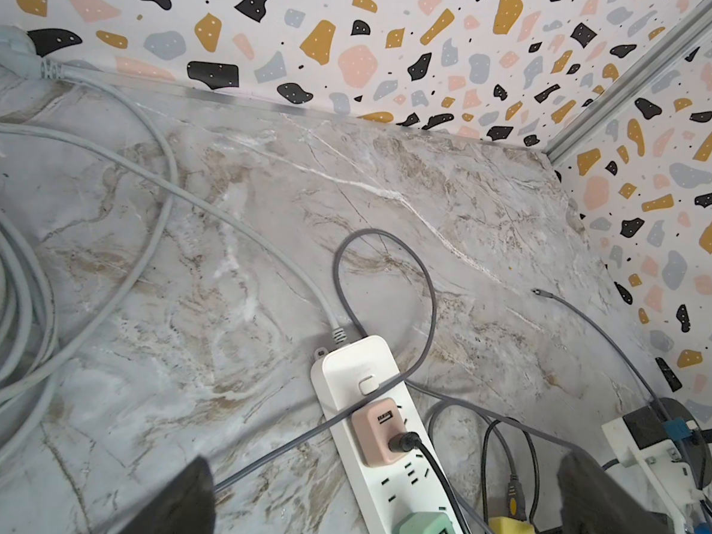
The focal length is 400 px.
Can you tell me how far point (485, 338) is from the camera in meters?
0.489

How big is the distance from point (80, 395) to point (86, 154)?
0.660ft

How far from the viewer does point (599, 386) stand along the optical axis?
542 mm

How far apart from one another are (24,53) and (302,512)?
0.444 meters

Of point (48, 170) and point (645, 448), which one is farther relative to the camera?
point (48, 170)

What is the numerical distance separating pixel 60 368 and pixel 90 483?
0.077 m

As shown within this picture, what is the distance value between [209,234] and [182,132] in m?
0.119

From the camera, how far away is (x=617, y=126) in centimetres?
70.9

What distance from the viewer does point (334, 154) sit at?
51.9cm

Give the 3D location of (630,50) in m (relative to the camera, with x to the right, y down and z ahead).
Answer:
(0.455, -0.336, 0.617)

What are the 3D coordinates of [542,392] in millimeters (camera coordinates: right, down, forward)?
(232, 145, 490)

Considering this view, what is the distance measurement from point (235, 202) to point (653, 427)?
0.431 metres

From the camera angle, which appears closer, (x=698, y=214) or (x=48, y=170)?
(x=48, y=170)

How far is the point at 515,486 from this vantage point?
1.333 feet

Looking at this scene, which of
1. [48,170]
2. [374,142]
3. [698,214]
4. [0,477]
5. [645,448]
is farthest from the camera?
[698,214]

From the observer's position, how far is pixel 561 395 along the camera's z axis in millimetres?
503

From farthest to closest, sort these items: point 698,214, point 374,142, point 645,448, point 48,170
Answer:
point 698,214 > point 374,142 > point 48,170 > point 645,448

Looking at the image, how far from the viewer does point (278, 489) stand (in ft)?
1.072

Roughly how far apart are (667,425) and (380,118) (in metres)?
0.494

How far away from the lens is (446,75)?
568 millimetres

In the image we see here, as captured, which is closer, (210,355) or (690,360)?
(210,355)

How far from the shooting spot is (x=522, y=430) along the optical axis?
446mm

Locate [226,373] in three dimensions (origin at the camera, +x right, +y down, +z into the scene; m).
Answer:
(-0.105, 0.082, 0.348)
